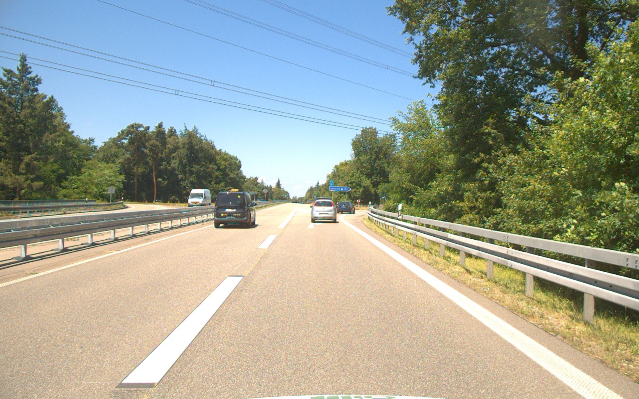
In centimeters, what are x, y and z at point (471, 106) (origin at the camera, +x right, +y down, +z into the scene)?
(598, -347, 2191)

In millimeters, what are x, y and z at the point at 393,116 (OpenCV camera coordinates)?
(4372, -4834, 34348)

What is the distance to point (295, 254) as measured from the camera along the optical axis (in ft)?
48.2

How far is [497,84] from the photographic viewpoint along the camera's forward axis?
23.3 metres

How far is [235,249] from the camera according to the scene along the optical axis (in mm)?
16214

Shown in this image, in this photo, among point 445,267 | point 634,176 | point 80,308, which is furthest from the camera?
point 445,267

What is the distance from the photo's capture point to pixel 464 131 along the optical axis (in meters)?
21.0

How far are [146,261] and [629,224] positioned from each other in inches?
403

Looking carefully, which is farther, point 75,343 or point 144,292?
point 144,292

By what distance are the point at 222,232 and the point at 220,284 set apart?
50.0 ft

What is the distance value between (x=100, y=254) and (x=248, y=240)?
19.3ft

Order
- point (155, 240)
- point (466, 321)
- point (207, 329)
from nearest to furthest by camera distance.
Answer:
point (207, 329)
point (466, 321)
point (155, 240)

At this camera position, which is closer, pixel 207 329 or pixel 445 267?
pixel 207 329

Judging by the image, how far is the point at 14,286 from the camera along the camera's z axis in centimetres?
921

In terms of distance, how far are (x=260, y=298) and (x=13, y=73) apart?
6889 cm

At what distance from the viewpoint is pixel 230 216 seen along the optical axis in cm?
2548

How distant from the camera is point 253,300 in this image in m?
8.01

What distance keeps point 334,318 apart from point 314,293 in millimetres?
1935

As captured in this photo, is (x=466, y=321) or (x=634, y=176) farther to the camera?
(x=634, y=176)

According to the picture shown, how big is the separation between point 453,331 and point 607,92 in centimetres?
616

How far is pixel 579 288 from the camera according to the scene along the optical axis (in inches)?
273

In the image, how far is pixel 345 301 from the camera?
315 inches

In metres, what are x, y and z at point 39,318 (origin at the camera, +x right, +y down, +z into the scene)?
(-3.65, 1.49, 6.87)
